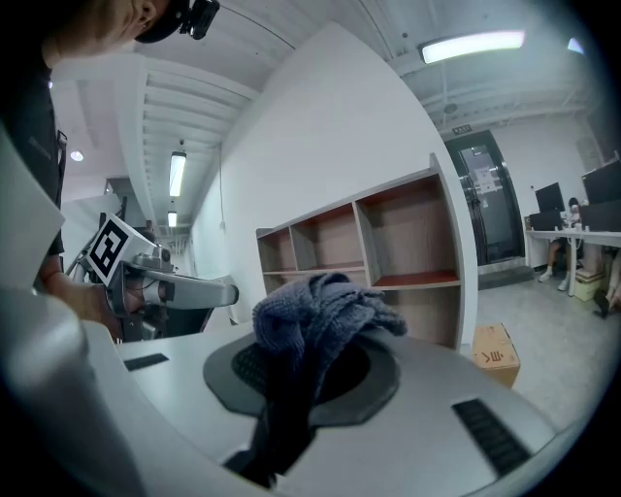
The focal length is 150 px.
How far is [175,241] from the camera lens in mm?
3175

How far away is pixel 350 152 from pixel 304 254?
499 millimetres

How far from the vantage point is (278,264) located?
2.995 feet

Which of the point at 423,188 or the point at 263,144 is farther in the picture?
the point at 263,144

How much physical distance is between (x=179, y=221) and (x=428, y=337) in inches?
191.06

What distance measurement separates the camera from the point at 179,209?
310.1cm

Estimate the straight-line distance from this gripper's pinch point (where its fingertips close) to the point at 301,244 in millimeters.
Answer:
569

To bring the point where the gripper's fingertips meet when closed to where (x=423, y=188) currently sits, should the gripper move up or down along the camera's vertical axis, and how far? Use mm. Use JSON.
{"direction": "up", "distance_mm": 231}

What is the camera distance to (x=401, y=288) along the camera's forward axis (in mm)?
358

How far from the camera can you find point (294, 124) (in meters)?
0.762

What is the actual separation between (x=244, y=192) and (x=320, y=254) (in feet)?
3.207

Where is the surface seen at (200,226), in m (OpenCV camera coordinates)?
(-2.289, -0.390, 2.668)

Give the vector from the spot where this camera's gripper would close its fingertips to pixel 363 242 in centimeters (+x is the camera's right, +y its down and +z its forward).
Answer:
(17.0, -6.2, 32.1)

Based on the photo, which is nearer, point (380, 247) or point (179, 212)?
point (380, 247)

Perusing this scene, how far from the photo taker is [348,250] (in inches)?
24.06

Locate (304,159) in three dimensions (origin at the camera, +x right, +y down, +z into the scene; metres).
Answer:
(-0.028, -0.466, 0.733)

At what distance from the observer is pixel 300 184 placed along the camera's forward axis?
2.522ft

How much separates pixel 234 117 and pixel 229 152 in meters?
0.521

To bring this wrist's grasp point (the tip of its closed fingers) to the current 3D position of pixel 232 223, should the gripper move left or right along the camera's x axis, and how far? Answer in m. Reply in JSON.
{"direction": "left", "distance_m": 0.805}

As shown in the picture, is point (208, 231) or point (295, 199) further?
point (208, 231)

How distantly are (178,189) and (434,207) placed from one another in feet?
10.303

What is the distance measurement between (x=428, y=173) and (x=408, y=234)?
0.223 metres

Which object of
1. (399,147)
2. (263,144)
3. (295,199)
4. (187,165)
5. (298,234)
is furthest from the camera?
(187,165)

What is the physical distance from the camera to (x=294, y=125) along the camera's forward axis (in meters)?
0.763

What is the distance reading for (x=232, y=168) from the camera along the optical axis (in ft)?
4.631

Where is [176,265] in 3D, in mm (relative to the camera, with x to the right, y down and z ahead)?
(-3800, 580, 3328)

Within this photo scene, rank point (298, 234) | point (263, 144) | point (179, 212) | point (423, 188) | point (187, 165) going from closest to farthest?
1. point (423, 188)
2. point (298, 234)
3. point (263, 144)
4. point (187, 165)
5. point (179, 212)
